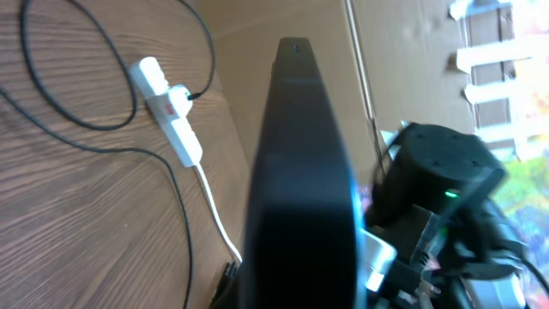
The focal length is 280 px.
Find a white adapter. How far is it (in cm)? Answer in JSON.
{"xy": [168, 103], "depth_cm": 45.5}
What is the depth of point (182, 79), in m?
0.626
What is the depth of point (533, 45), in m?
0.787
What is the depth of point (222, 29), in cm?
85.8
